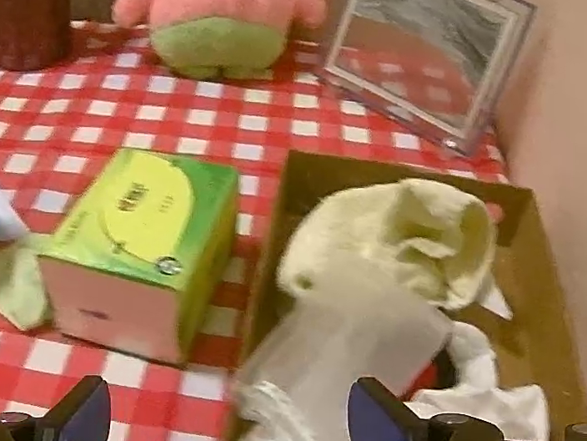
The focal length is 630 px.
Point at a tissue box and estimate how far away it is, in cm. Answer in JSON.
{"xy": [136, 260], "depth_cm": 37.7}
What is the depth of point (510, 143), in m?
0.647
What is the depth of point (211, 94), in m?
0.698
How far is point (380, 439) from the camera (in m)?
0.114
